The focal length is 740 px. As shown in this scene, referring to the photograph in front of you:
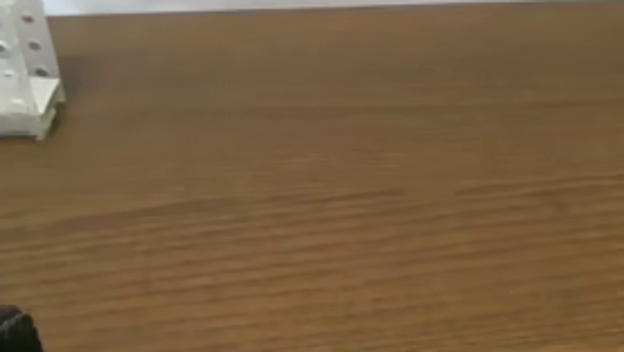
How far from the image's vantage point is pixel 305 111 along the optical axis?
0.488 metres

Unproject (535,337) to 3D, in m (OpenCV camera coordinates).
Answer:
(0.100, 0.072, 0.322)

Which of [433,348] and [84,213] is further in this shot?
[84,213]

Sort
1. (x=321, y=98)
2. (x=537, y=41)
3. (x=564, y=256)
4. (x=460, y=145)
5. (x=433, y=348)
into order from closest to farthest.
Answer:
(x=433, y=348), (x=564, y=256), (x=460, y=145), (x=321, y=98), (x=537, y=41)

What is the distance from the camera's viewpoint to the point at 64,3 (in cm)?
62.4

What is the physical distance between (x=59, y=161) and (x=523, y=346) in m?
0.288

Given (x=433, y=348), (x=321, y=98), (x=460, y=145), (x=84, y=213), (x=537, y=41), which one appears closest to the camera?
(x=433, y=348)

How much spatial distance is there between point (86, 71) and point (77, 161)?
0.117 m

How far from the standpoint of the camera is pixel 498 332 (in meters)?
0.326

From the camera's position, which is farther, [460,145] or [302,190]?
[460,145]

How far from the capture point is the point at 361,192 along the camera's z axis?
415 millimetres

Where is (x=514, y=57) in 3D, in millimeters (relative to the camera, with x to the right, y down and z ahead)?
(154, -90, 540)

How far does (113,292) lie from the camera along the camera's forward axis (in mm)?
361

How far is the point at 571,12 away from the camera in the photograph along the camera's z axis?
0.601m

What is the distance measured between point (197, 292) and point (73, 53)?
0.287m

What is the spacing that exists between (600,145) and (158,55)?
325 millimetres

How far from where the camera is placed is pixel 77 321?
0.348m

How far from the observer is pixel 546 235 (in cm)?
37.6

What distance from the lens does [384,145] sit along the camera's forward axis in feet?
1.483

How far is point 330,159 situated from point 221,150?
6.6 cm

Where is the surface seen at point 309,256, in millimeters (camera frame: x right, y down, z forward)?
(0, 39, 374)

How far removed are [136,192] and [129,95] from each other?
0.368 ft

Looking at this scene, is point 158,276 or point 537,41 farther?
point 537,41
